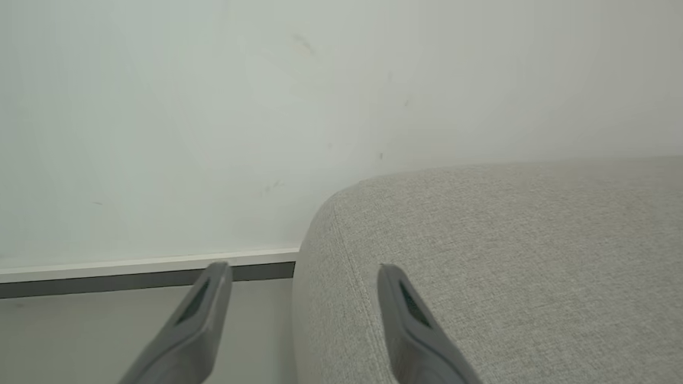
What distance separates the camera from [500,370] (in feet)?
0.62

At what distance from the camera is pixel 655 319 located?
0.20 metres

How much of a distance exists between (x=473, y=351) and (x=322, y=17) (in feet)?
1.57

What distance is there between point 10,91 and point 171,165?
23.2 centimetres

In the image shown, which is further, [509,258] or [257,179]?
[257,179]

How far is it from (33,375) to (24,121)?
39.1cm

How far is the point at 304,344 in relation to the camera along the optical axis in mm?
310

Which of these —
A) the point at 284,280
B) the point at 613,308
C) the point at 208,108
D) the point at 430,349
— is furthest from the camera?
the point at 284,280

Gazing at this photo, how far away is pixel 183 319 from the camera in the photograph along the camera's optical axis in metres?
0.08

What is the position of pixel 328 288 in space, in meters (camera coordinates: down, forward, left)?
(0.079, 0.298, 0.010)

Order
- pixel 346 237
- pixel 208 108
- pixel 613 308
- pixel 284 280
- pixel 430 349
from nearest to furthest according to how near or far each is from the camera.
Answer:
pixel 430 349
pixel 613 308
pixel 346 237
pixel 208 108
pixel 284 280

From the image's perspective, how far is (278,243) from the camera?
27.67 inches

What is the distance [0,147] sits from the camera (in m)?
0.53

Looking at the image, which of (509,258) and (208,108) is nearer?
(509,258)

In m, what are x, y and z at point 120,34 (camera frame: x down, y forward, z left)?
(-0.208, 0.500, 0.292)

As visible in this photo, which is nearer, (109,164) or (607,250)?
(607,250)

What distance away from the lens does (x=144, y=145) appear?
570 millimetres

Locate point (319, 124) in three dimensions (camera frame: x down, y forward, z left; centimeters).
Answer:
(-10.5, 60.9, 3.6)

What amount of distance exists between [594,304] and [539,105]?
524 millimetres

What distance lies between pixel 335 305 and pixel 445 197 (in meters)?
0.14

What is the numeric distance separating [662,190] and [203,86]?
1.763 ft

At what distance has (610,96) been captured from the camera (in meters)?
0.68

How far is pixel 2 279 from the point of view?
0.61 metres
